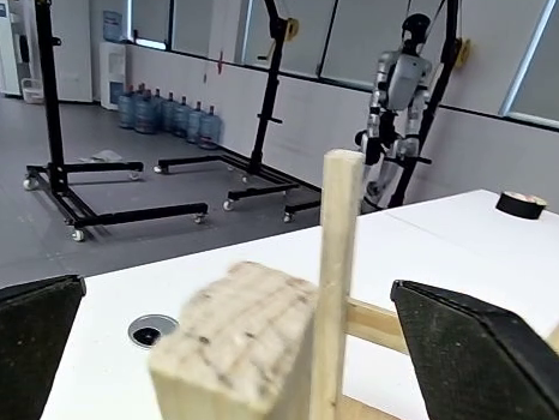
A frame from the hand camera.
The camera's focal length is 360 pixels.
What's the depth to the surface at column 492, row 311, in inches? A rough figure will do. roughly 3 in
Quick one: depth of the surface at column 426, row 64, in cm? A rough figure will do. roughly 206 cm
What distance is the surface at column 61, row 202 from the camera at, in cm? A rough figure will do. roughly 209 cm
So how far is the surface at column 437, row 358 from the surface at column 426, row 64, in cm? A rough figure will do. roughly 224 cm
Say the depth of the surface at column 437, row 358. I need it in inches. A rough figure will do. roughly 3 in
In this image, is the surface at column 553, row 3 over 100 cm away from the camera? yes
